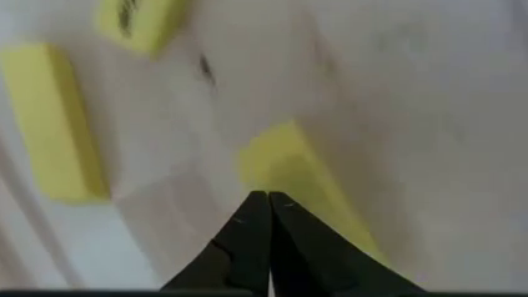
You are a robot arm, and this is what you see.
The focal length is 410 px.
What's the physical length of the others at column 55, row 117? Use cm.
Around 5.4 cm.
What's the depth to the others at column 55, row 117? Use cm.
Around 13.1 cm.
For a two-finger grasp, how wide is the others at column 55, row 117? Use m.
Around 0.023 m.
